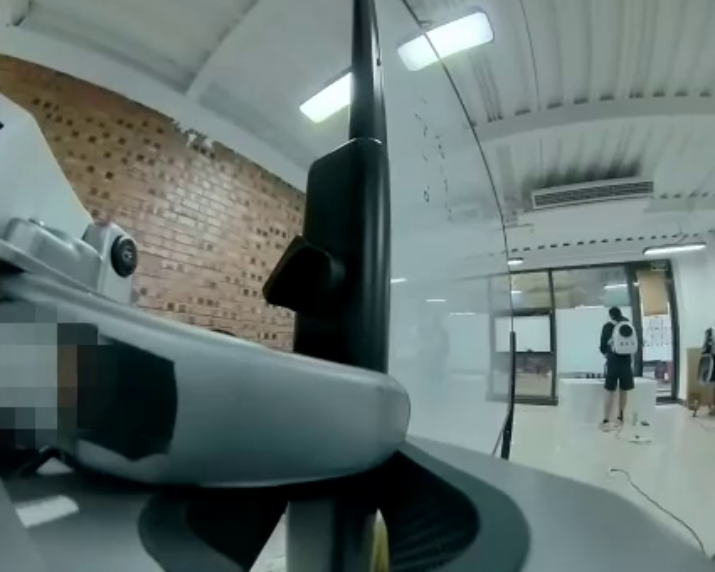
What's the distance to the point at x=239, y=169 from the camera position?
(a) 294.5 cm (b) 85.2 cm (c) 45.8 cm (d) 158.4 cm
(d) 158.4 cm
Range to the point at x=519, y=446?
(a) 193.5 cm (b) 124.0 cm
(a) 193.5 cm
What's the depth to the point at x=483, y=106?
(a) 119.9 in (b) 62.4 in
(b) 62.4 in
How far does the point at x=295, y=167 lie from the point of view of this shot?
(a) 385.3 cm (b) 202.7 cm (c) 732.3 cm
(b) 202.7 cm
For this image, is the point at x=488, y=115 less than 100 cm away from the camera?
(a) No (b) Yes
(a) No
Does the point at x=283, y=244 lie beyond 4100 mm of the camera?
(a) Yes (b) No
(b) No
